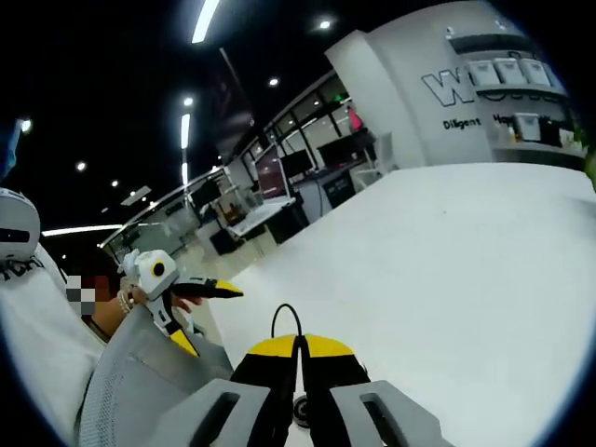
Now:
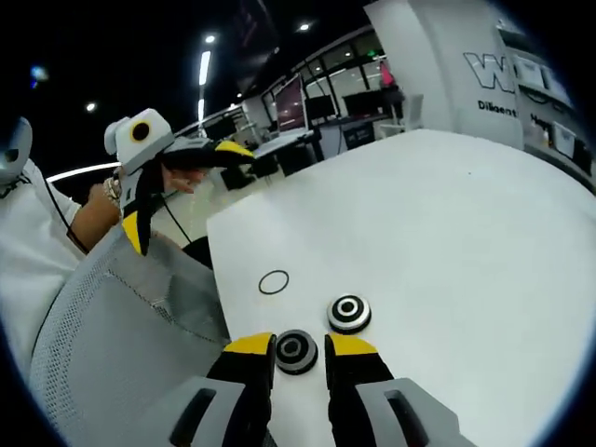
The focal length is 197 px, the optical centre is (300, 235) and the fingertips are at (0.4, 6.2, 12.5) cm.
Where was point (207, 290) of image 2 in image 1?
[221, 366]
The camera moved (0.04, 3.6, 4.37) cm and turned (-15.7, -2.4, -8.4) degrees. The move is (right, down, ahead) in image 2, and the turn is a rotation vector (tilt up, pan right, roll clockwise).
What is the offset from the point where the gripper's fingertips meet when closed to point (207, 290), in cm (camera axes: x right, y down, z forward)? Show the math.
In image 1: (221, 366)
Lens distortion: too large to triangulate
Depth ≈ 30.6 cm
Right of the camera ≈ -16.2 cm
Down from the camera ≈ 9.5 cm
Offset = (right, down, depth) - fingertips = (-16.2, 9.5, 30.6) - (0.4, 6.2, 12.5) = (-16.6, 3.3, 18.1) cm
Between the fingers? no
